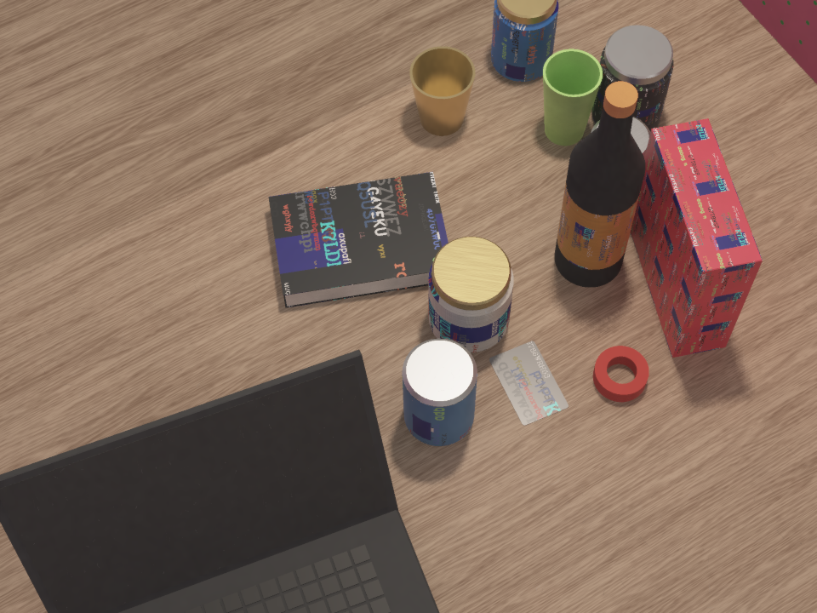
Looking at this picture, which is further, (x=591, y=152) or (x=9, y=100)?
(x=9, y=100)

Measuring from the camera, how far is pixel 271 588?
135.7cm

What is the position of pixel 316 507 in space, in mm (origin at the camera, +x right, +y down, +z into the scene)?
(-90, 196, 1352)

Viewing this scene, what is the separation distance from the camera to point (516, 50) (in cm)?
160.1

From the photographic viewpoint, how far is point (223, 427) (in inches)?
49.29

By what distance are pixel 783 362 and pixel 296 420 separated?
1.789 ft

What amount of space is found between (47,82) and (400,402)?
5.361 feet

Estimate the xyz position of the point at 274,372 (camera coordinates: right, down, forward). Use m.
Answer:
(-0.144, 0.071, 1.481)

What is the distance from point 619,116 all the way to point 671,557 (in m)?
0.443

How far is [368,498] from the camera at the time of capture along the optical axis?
4.495 feet

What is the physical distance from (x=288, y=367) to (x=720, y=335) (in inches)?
18.10

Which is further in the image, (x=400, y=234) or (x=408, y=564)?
(x=400, y=234)

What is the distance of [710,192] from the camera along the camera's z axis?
135.8 cm

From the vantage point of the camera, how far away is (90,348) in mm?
1497

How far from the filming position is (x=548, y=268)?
153.7 centimetres

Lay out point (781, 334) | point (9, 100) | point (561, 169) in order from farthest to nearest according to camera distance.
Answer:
point (9, 100)
point (561, 169)
point (781, 334)

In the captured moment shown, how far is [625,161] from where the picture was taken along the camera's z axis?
4.394 feet

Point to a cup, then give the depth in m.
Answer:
(442, 81), 1.616 m
